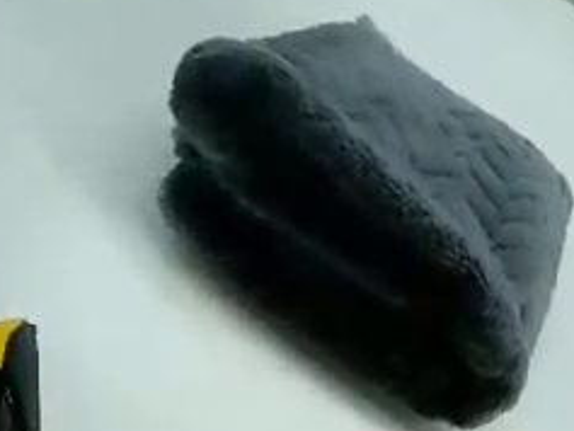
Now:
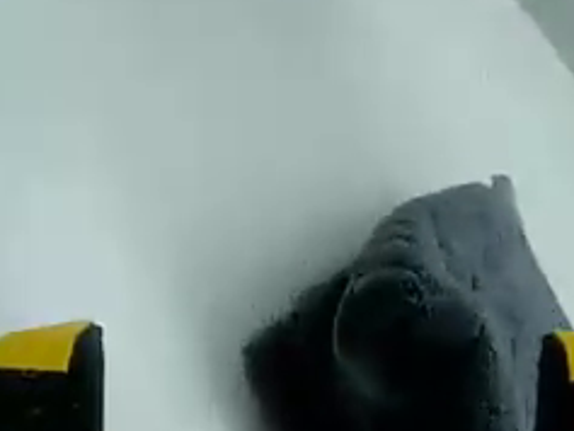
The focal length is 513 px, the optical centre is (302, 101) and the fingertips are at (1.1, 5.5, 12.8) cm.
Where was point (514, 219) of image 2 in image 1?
[380, 38]
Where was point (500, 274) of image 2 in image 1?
[357, 67]
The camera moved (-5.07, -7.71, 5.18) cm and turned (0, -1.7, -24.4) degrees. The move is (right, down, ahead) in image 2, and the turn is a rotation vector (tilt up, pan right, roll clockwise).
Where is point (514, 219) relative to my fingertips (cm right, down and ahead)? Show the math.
In image 1: (380, 38)
Lens distortion: too large to triangulate
Estimated depth ~ 26.3 cm
Right of the camera ~ 11.8 cm
Down from the camera ~ 6.5 cm
From the fingertips = (right, down, depth) - fingertips = (11.8, 6.5, 26.3) - (1.1, 5.5, 12.8) = (10.7, 1.0, 13.5) cm
Between the fingers? no
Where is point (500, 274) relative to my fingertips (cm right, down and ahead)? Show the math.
In image 1: (357, 67)
Lens distortion: too large to triangulate
Estimated depth ~ 22.2 cm
Right of the camera ~ 9.4 cm
Down from the camera ~ 8.3 cm
From the fingertips = (right, down, depth) - fingertips = (9.4, 8.3, 22.2) - (1.1, 5.5, 12.8) = (8.3, 2.8, 9.4) cm
Between the fingers? no
